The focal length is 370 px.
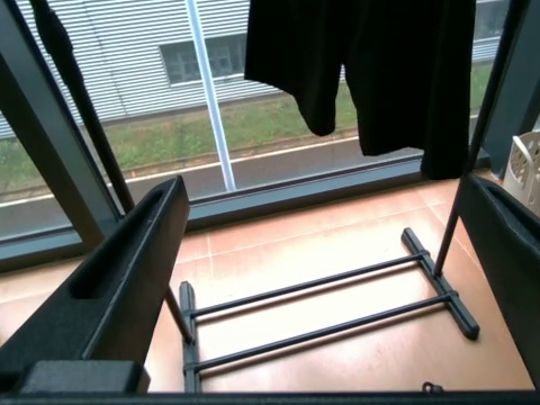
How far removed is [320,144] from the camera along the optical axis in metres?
1.516

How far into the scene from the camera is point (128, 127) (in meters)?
1.379

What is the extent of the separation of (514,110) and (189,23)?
124.9cm

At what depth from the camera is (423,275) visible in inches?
47.13

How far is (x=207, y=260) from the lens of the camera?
5.020 ft

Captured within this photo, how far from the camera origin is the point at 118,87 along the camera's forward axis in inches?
51.21

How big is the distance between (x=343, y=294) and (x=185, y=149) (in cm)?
80.9

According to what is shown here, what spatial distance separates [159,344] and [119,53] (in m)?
0.959

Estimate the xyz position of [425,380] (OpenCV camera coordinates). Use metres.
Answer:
(0.401, 0.460, 0.905)

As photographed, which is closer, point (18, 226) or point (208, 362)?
point (208, 362)

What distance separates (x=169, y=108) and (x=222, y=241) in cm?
59.1

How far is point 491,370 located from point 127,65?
4.680 ft

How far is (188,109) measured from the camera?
1.372 meters

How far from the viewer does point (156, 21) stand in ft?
3.945

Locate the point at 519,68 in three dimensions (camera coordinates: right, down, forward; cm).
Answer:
(91.4, -49.5, 126.1)

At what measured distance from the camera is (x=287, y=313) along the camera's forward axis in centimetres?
120.4

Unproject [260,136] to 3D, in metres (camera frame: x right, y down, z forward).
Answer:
(-0.035, -0.263, 1.464)

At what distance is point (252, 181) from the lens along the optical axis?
157.5 centimetres

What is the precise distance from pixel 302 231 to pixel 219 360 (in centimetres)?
65.7

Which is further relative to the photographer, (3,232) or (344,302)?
(3,232)

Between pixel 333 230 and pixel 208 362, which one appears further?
pixel 333 230
